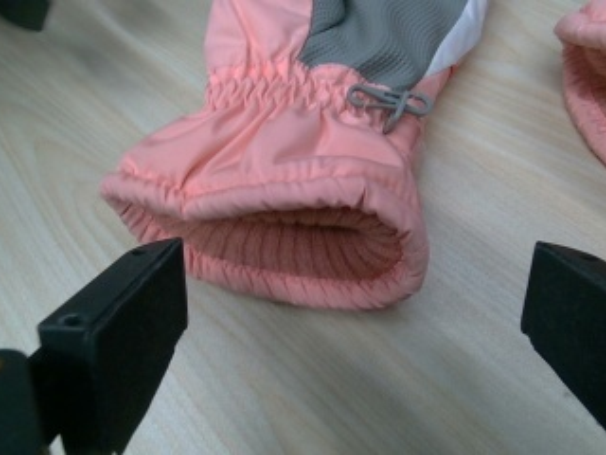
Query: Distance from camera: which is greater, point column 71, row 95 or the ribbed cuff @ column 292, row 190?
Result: point column 71, row 95
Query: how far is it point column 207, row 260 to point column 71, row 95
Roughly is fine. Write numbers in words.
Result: five inches
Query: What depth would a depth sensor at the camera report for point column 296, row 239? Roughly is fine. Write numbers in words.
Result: six inches
